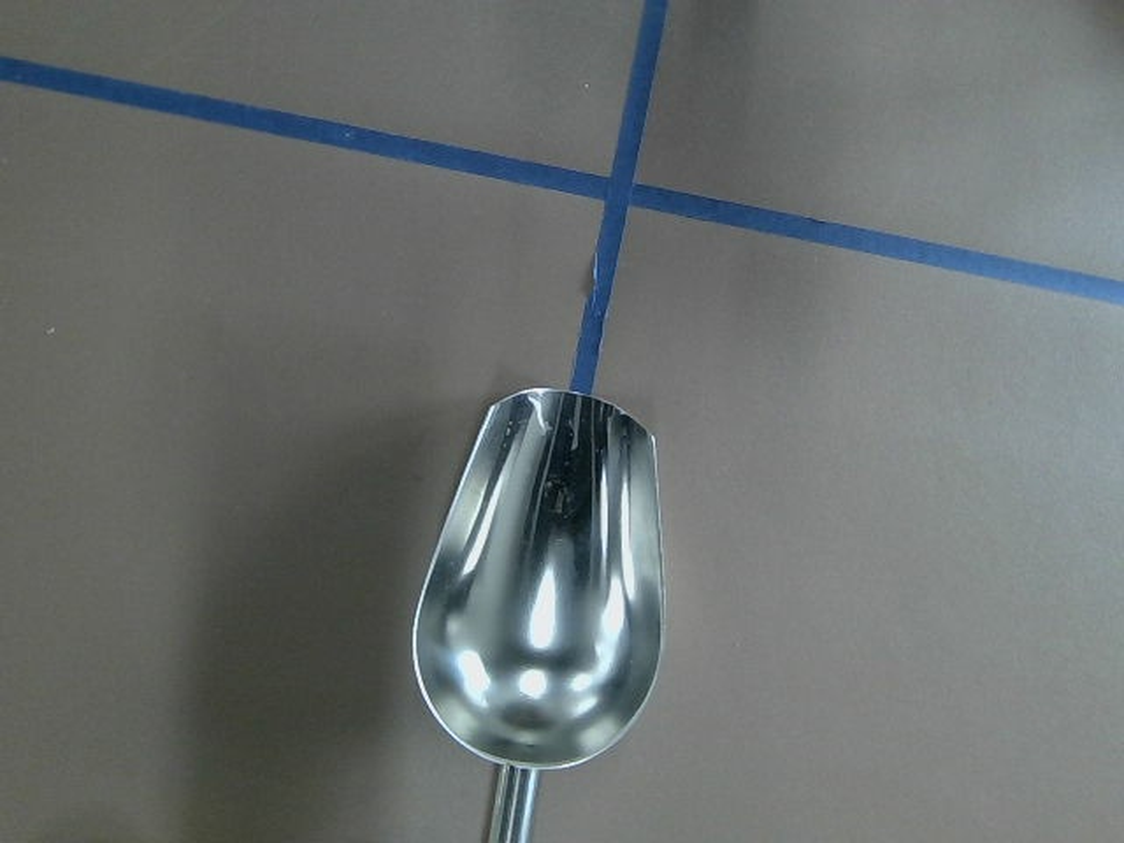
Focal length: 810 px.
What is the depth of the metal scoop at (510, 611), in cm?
32.1
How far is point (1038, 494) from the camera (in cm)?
36.4
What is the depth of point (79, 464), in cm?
34.2
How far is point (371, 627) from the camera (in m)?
0.350
